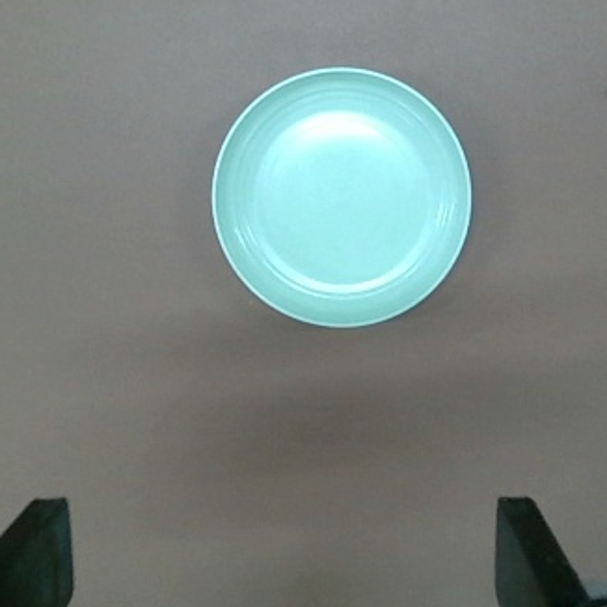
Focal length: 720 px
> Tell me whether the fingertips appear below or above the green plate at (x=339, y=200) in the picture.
Below.
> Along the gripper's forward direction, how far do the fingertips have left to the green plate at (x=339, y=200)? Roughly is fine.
About 0.41 m.
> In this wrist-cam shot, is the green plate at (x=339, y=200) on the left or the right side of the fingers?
Right.
